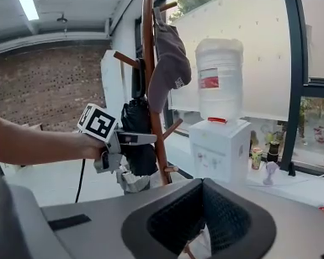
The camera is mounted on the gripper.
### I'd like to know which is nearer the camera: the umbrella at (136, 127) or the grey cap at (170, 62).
the grey cap

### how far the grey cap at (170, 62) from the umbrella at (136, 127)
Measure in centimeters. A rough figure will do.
20cm

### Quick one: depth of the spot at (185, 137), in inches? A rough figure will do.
70in

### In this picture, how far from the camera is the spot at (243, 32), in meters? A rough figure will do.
0.76m

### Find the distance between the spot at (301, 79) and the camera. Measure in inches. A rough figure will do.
18in

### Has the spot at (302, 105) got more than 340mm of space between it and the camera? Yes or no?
yes

